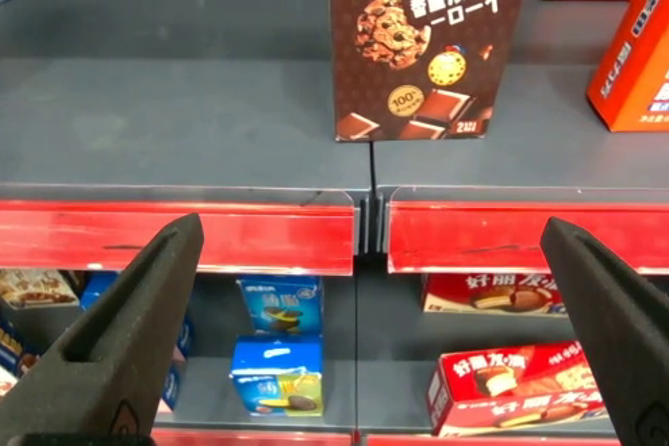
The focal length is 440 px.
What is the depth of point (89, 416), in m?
0.067
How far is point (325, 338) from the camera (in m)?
0.624
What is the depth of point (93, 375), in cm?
7.3
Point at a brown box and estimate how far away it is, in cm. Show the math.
Location: (419, 47)
Endpoints: (334, 70), (502, 70)
Span in pixels = 502 - 334 = 168 px
Real span: about 8.7 cm
Distance from the camera = focal length * real span / span in pixels = 440 * 8.7 / 168 = 22.8 cm
